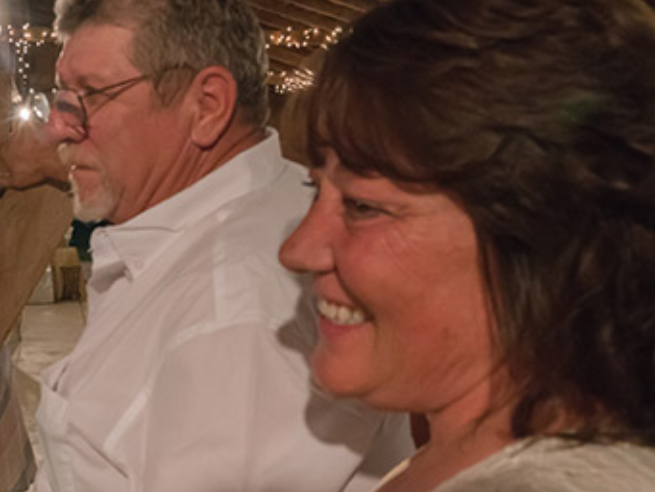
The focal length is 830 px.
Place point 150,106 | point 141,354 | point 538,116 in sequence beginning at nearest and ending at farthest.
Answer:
1. point 538,116
2. point 141,354
3. point 150,106

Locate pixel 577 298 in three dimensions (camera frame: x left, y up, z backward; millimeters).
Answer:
(-195, -46, -758)

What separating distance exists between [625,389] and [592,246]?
119 mm

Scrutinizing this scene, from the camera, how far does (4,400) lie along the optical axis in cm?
381

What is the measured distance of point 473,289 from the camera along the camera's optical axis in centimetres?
80

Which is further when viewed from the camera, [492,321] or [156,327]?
[156,327]

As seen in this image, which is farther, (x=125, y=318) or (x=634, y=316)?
(x=125, y=318)

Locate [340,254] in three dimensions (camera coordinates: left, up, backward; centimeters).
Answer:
(-1, -1, -85)

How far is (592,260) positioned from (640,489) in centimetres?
19

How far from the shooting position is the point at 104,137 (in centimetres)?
143

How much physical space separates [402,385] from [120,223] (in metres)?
0.74

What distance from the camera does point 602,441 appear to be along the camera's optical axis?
73 cm

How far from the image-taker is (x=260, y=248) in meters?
1.16

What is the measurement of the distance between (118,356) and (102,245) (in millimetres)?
224

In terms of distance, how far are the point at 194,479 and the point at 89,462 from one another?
30 centimetres

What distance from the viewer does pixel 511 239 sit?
2.53ft

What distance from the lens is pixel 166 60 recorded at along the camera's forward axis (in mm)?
1432

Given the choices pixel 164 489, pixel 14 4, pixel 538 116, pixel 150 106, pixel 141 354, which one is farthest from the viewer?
pixel 14 4

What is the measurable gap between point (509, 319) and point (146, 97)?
0.86 meters

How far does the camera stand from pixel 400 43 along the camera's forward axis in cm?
79

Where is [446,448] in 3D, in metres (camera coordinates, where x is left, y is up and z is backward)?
(-0.11, -0.20, -0.84)

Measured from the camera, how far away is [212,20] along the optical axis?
4.85 ft
